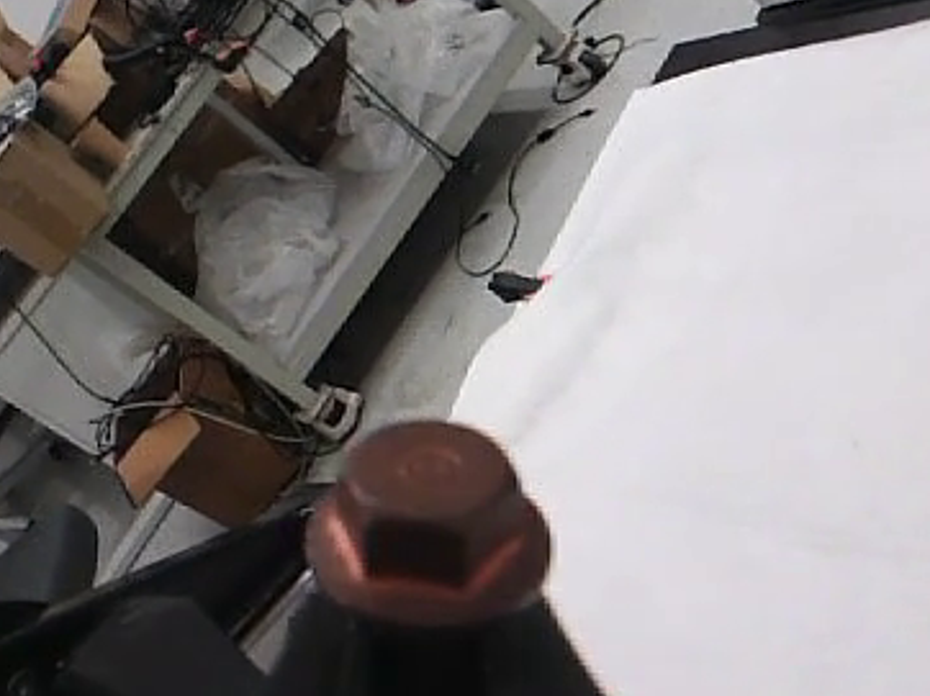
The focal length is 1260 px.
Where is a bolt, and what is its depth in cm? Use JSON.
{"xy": [425, 538], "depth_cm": 9.7}
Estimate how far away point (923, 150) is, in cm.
59.7
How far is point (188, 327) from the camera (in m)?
2.630
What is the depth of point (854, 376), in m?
0.541
